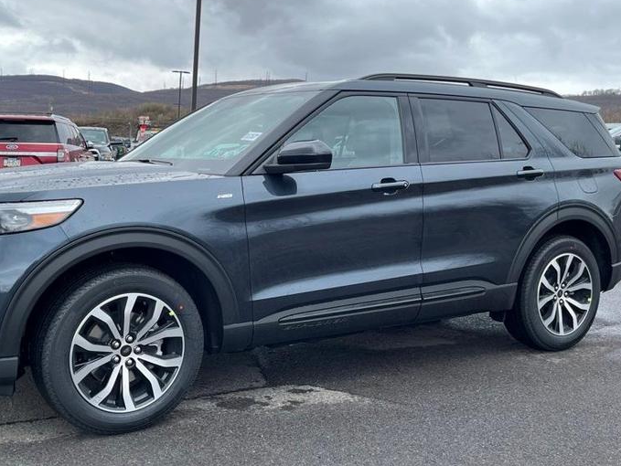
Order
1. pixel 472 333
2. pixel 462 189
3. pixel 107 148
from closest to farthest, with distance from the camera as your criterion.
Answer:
pixel 462 189 < pixel 472 333 < pixel 107 148

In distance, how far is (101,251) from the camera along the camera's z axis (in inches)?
133

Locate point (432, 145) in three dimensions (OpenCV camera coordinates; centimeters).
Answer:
(75, -54, 460)

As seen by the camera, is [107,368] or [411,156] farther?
[411,156]

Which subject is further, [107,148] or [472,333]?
[107,148]

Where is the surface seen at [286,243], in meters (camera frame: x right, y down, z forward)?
(-0.12, 0.05, 3.87)

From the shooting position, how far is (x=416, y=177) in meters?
4.41

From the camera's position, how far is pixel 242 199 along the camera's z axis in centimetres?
376

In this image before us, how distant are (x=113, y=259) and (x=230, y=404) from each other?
105 cm

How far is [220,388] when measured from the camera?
428 centimetres

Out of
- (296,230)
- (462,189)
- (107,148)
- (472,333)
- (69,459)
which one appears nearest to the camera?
(69,459)

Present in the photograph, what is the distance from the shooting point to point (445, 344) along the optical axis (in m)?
5.39

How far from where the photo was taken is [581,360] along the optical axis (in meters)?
5.05

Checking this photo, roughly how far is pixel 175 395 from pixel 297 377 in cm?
105

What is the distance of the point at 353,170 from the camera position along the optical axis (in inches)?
165

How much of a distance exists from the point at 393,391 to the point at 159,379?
55.2 inches

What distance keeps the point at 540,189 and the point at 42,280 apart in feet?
10.7

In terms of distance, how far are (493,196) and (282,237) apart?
159 cm

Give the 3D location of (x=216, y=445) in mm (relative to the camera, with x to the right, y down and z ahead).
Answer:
(-440, 990, 3470)

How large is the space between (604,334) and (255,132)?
3.30 m

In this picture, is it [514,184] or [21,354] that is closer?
[21,354]

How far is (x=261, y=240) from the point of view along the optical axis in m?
3.79

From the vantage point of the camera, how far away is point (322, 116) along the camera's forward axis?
4.22 m
